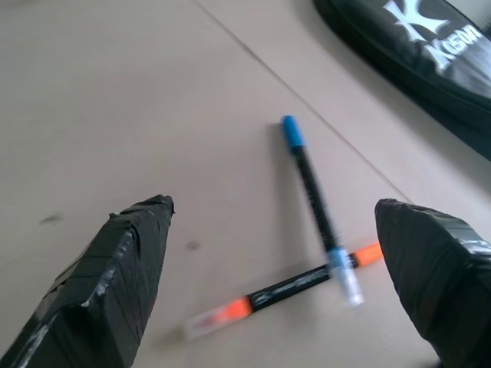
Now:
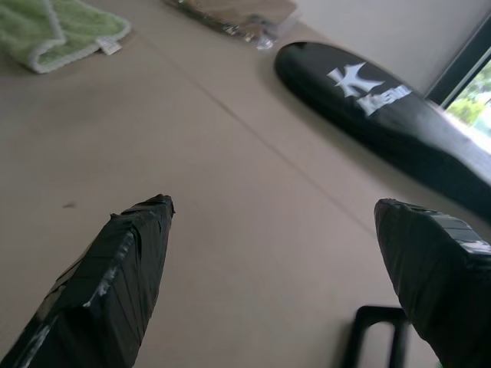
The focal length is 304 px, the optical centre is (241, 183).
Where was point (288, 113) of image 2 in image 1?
[333, 61]
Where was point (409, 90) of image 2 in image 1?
[480, 32]
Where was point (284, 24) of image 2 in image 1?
out of view
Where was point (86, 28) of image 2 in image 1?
out of view
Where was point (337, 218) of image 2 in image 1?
hidden
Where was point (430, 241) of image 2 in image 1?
on the gripper
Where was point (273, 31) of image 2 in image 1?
out of view
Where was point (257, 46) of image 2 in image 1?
out of view
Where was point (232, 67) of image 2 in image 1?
out of view
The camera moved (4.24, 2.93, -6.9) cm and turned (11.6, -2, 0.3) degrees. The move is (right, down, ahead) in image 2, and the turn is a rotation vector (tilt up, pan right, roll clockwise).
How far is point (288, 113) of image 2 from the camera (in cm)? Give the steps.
Same point in image 1: (333, 61)
Lens distortion: small
Corrected for the turn = (333, 61) rotated by (-11.6, 2, -0.3) degrees = (339, 127)
Disparity in x = 339 - 288 = 51 px
Pixels from centre = 339 - 241 = 98 px
Depth = (focal length * move right - pixels from centre * move ahead) / disparity = (304 * 4.24 - 98 * (-6.9)) / 51 = (1288.96 - (-676.2)) / 51 = 1965.16 / 51 = 38.5 cm
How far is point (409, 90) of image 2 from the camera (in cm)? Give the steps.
Same point in image 1: (480, 32)
Lens distortion: small
Corrected for the turn = (480, 32) rotated by (-11.6, 2, -0.3) degrees = (478, 98)
Disparity in x = 478 - 409 = 69 px
Pixels from centre = 478 - 241 = 237 px
Depth = (focal length * move right - pixels from centre * move ahead) / disparity = (304 * 4.24 - 237 * (-6.9)) / 69 = (1288.96 - (-1635.3)) / 69 = 2924.26 / 69 = 42.4 cm
